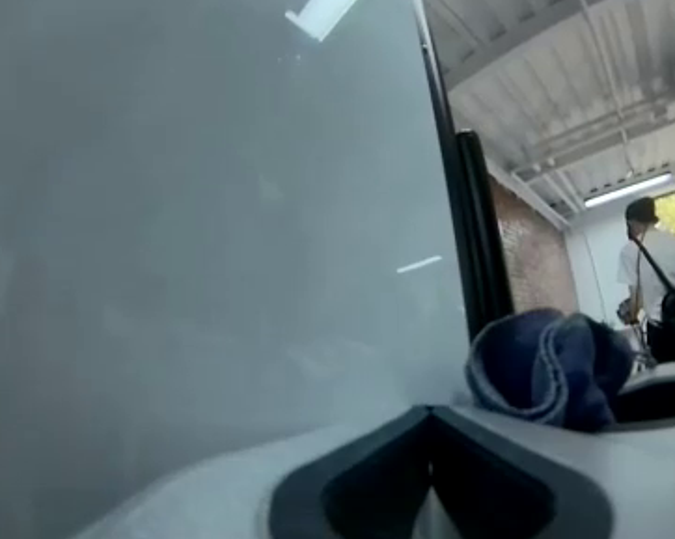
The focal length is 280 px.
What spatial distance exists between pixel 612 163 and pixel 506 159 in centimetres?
149.4

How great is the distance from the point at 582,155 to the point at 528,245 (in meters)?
1.195

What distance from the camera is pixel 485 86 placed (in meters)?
1.759

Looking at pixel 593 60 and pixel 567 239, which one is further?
pixel 567 239

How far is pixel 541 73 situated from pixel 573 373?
2.547 meters

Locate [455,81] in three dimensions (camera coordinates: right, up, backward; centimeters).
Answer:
(76.9, 137.0, -168.4)

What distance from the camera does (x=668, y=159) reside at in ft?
6.469

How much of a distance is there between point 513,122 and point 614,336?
281.3 cm

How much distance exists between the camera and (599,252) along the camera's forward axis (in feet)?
9.445

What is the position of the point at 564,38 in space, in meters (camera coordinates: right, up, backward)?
(1.405, 1.633, -1.194)

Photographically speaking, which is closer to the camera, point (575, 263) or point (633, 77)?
point (633, 77)

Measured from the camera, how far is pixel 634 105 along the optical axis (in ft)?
4.755

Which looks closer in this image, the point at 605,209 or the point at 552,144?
the point at 552,144

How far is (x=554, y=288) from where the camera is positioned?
2.404 m

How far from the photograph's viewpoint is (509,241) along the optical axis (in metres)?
2.043

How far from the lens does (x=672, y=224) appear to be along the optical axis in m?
2.225

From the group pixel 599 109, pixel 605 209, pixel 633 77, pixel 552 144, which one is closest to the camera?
pixel 633 77

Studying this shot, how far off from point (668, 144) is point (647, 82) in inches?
55.57

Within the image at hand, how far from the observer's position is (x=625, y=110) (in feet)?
5.086

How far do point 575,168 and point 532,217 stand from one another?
955 mm

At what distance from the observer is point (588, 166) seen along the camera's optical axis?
95.73 inches

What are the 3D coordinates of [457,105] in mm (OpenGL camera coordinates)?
(915, 1371, -1986)

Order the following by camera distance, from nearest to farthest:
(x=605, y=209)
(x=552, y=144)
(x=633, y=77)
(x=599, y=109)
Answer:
(x=633, y=77)
(x=599, y=109)
(x=552, y=144)
(x=605, y=209)
